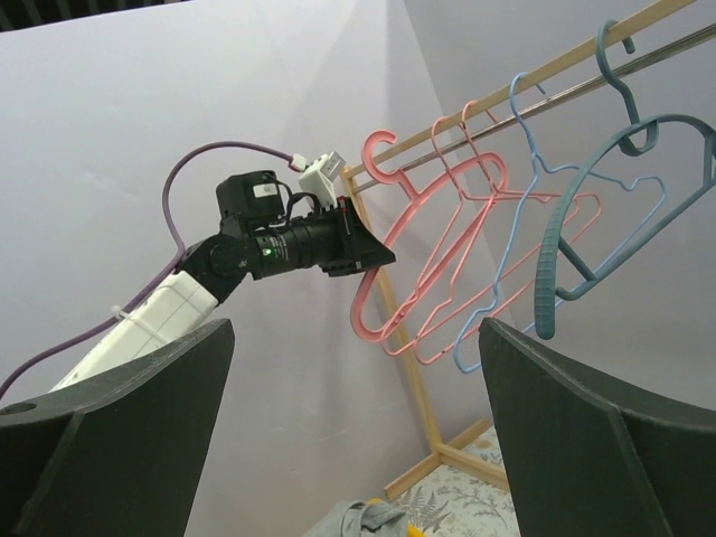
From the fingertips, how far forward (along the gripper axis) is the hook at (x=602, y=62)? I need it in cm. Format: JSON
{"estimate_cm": 27.0}
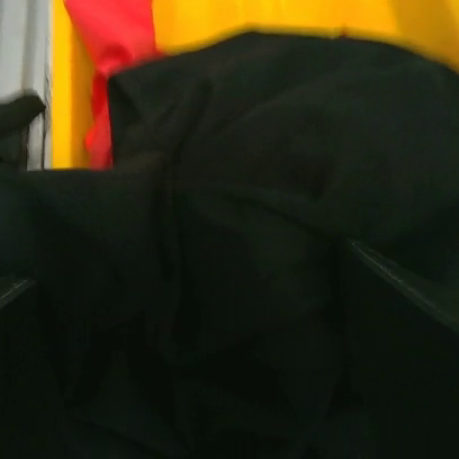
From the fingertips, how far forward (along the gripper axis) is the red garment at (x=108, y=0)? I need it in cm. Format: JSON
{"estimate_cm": 18.2}
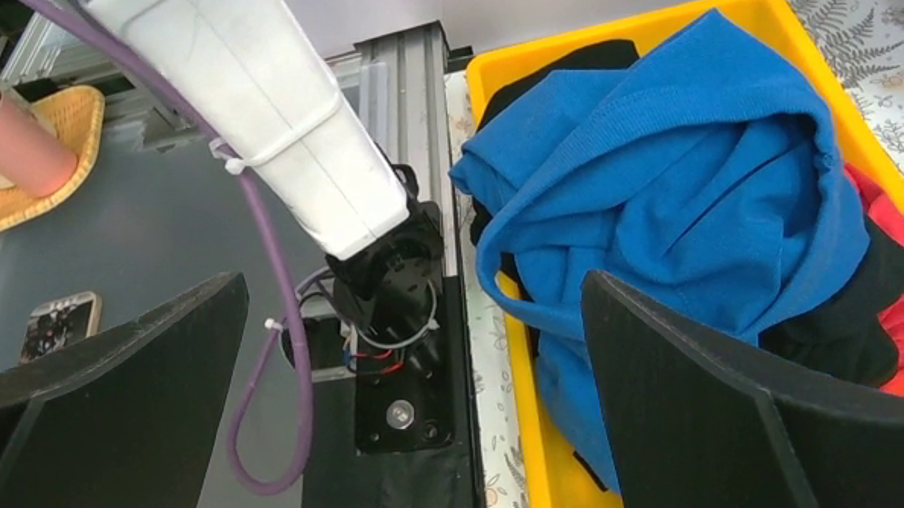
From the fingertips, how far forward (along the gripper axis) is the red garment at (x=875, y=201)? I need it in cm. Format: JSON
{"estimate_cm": 13.8}
